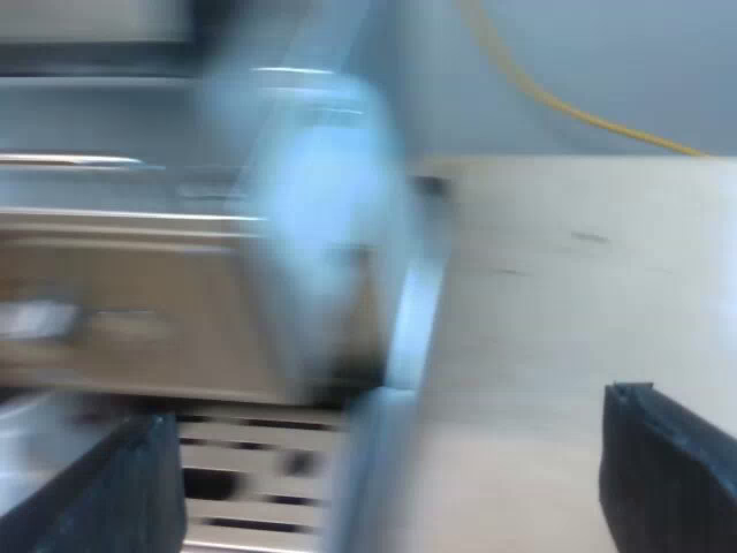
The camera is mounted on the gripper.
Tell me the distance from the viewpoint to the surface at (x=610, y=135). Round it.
70 centimeters.
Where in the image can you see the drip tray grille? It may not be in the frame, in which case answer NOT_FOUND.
(x=248, y=484)
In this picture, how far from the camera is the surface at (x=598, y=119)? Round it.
69 centimeters.
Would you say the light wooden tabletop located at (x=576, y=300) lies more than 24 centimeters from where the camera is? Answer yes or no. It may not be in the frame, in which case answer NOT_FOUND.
Yes.
